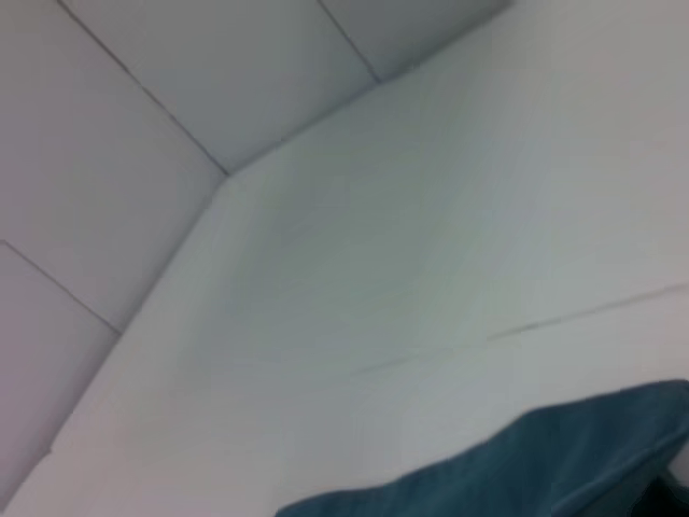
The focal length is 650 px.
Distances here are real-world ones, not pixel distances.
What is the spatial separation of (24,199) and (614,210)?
0.84m

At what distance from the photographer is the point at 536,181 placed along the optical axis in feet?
1.73

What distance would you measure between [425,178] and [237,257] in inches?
13.18

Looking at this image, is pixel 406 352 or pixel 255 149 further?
pixel 255 149

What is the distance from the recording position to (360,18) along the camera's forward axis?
3.031ft

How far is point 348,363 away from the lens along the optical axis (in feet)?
1.74

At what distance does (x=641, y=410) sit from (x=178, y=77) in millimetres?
982

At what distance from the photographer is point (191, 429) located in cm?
63.9

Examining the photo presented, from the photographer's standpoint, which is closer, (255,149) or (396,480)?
(396,480)

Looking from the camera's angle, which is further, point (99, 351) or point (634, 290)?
point (99, 351)

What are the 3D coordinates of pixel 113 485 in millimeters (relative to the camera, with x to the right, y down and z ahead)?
(-241, 227, 669)

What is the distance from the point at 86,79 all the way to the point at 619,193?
92.1 centimetres

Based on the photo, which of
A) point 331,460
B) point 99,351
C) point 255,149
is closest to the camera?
point 331,460

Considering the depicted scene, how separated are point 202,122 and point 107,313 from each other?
1.253ft

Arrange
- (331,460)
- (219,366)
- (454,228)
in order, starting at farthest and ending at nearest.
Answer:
(219,366), (454,228), (331,460)

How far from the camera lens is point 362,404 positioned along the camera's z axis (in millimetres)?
480

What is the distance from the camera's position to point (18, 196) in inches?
37.85

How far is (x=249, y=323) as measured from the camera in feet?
2.36

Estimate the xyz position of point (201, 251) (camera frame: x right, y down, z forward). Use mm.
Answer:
(-235, -16, 1033)

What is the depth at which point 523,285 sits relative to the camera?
450 millimetres

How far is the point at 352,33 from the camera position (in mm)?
946

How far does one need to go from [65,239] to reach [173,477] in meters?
0.54

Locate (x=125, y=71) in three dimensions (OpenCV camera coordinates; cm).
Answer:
(-38.9, -32.9, 113.8)
